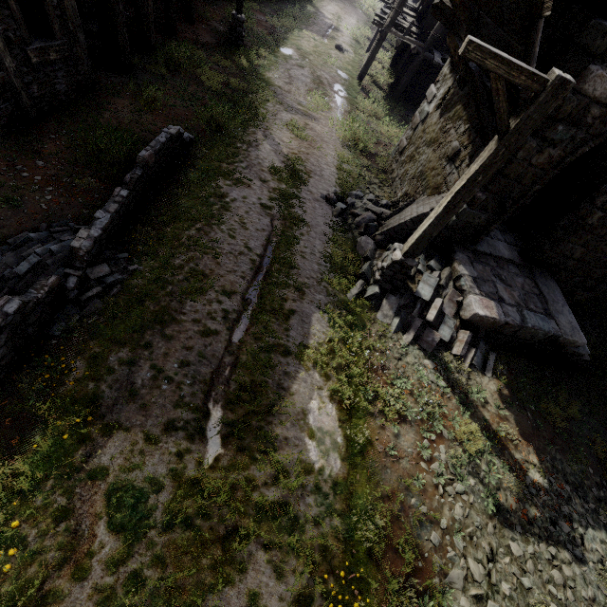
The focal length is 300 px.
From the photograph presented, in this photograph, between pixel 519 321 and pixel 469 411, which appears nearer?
pixel 469 411

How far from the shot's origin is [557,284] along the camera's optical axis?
9.41 metres

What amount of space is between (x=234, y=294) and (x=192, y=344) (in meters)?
1.36

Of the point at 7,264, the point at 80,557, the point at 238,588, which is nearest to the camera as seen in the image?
the point at 80,557

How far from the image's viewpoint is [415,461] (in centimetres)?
521

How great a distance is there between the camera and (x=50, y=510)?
3.29 m

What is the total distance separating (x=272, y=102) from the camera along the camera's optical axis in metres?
12.1

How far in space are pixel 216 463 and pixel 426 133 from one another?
1104 cm

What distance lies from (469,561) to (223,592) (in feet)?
11.7

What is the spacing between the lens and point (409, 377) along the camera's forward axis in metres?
6.30

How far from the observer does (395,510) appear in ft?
14.9

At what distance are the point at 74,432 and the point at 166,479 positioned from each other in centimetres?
129

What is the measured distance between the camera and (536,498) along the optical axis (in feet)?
18.3

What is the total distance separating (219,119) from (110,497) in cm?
1009

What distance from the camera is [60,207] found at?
595 cm

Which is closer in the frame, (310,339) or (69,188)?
(310,339)

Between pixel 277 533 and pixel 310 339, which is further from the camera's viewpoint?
pixel 310 339

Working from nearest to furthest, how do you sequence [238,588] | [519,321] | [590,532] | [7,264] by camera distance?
1. [238,588]
2. [7,264]
3. [590,532]
4. [519,321]

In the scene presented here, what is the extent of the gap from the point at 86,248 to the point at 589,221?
1078cm

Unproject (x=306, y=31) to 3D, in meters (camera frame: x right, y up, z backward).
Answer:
(0.21, 17.47, -19.52)

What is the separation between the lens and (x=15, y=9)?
608 centimetres

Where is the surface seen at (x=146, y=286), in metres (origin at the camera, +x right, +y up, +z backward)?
(-2.66, 0.28, -5.14)

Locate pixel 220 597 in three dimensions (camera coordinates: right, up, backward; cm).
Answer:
(-91, -324, -334)
